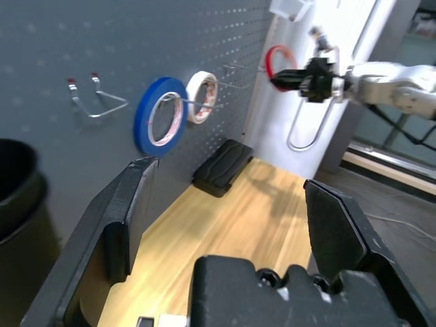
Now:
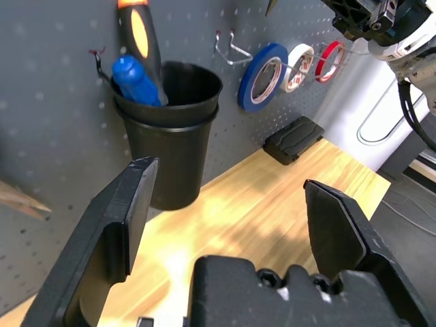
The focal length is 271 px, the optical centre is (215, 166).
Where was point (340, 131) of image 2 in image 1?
[271, 144]
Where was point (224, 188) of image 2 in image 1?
[154, 243]
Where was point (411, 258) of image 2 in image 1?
hidden
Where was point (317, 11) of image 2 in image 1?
[209, 35]
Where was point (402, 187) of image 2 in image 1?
[341, 179]
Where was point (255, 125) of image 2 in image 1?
[171, 166]
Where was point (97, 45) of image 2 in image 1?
out of view
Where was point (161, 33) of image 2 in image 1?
out of view
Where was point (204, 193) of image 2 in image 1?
hidden
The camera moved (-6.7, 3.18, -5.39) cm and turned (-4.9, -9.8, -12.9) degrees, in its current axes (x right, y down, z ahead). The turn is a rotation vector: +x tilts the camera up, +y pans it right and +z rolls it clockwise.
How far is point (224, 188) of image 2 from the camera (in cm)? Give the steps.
Match in image 1: (154, 243)
Lens distortion: small
Corrected for the turn = (154, 243) rotated by (4.9, 9.8, 12.9) degrees = (189, 207)
Parallax in x = 189 - 224 = -35 px
Pixels from centre = 189 - 215 = -26 px
Depth = (focal length * move right - pixels from centre * move ahead) / parallax = (271 * (-6.7) - (-26) * (-5.39)) / (-35) = (-1815.7 - 140.14) / (-35) = -1955.84 / (-35) = 55.9 cm
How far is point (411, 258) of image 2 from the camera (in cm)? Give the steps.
Match in image 1: hidden, so can't triangulate
Estimated depth ≈ 118.5 cm
